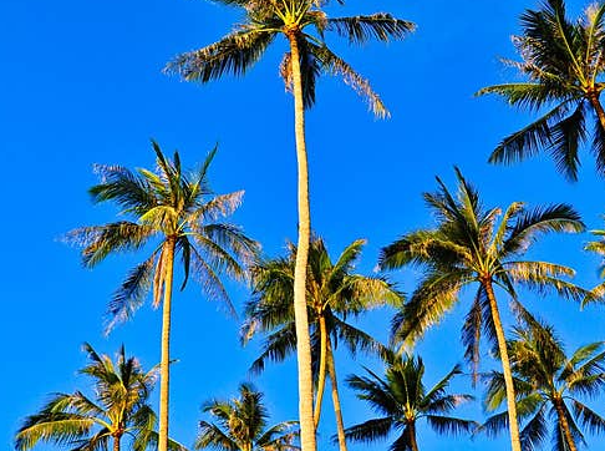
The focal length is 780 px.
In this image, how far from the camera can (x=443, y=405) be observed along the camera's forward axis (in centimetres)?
3034

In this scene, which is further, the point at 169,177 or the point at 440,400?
the point at 440,400

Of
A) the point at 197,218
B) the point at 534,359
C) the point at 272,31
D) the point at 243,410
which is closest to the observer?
the point at 272,31

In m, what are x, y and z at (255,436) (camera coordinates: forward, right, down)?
(33.90, -2.07, 9.34)

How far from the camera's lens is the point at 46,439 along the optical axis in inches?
1055

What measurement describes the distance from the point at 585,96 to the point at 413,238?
6297 mm

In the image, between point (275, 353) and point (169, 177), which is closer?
point (169, 177)

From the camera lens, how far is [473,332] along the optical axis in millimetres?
23974

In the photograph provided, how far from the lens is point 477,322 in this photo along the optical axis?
78.3ft

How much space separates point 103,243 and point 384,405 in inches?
528

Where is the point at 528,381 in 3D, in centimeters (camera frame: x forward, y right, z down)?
(2934, 865, 598)

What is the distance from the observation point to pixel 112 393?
2803 centimetres

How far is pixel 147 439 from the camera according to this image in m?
29.2

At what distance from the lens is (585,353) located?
95.4 feet

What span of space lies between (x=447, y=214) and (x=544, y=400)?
10.1 m

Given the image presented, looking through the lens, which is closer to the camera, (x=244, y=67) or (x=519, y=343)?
(x=244, y=67)

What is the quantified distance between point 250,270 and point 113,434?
8.72m

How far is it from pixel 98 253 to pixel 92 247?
308 mm

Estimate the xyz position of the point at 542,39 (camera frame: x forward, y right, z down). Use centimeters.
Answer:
(2249, 679, -524)

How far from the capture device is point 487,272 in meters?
23.0

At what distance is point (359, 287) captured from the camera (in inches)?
967

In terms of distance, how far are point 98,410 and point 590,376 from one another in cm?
1832

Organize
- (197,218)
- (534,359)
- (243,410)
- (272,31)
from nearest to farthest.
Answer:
1. (272,31)
2. (197,218)
3. (534,359)
4. (243,410)
